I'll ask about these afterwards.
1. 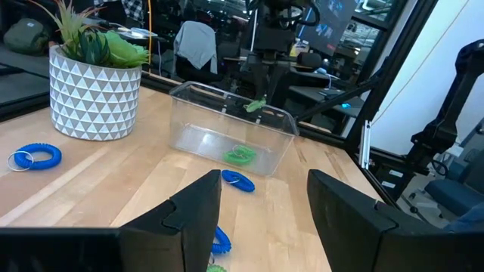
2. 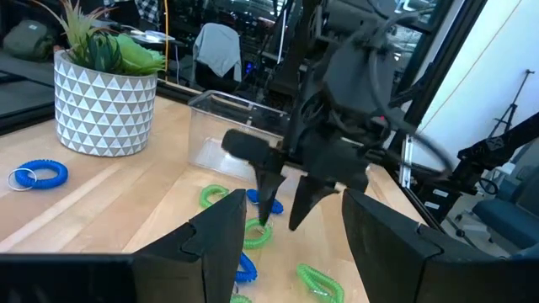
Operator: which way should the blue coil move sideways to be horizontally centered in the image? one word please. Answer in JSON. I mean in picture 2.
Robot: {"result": "right"}
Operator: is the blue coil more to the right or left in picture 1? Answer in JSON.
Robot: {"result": "left"}
